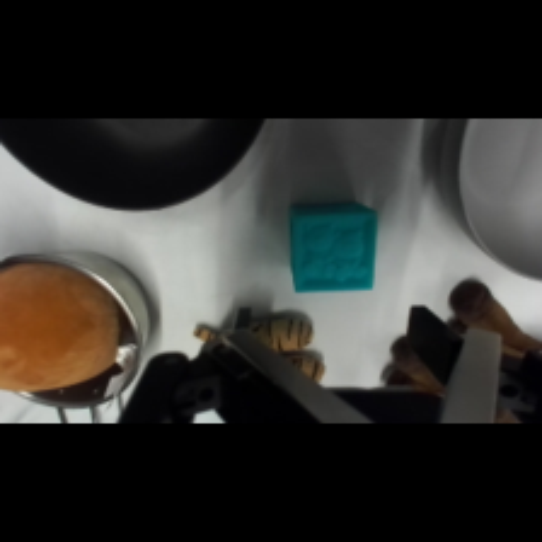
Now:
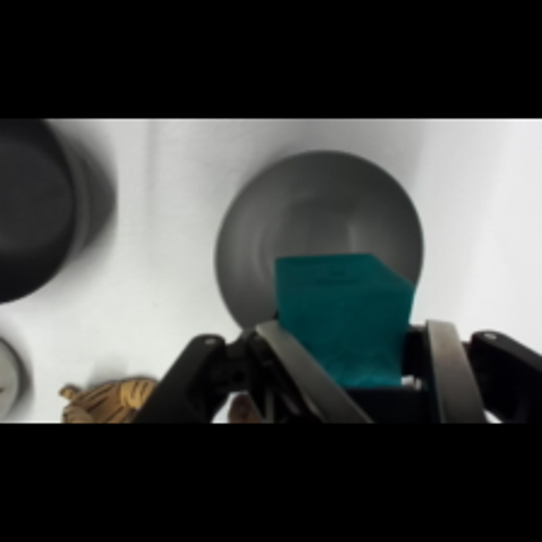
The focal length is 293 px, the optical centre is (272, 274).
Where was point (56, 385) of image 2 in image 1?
[189, 325]
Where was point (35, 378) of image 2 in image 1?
[162, 314]
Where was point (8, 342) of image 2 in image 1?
[133, 273]
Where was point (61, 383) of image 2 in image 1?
[194, 322]
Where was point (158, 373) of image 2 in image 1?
[309, 310]
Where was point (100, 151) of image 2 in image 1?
out of view
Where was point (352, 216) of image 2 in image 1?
out of view
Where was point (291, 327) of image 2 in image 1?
on the gripper
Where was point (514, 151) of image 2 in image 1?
out of view
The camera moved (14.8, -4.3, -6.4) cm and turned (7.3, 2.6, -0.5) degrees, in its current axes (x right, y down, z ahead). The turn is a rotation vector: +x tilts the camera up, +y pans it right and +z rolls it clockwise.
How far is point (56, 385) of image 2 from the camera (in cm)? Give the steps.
Same point in image 1: (189, 325)
Lens distortion: small
With the camera's turn undone = (189, 325) rotated by (-7.3, -2.6, 0.5) degrees = (171, 365)
Parallax in x = 171 - 56 = 115 px
Pixels from centre = 171 - 272 = -101 px
Depth = (focal length · move right - pixels from centre · move ahead) / parallax = (293 · 14.8 - (-101) · (-6.4)) / 115 = (4336.4 - 646.4) / 115 = 3690 / 115 = 32.1 cm
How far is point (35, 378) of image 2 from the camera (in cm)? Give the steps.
Same point in image 1: (162, 314)
Lens distortion: small
With the camera's turn undone = (162, 314) rotated by (-7.3, -2.6, 0.5) degrees = (143, 353)
Parallax in x = 143 - 35 = 108 px
Pixels from centre = 143 - 272 = -129 px
Depth = (focal length · move right - pixels from centre · move ahead) / parallax = (293 · 14.8 - (-129) · (-6.4)) / 108 = (4336.4 - 825.6) / 108 = 3510.8 / 108 = 32.5 cm
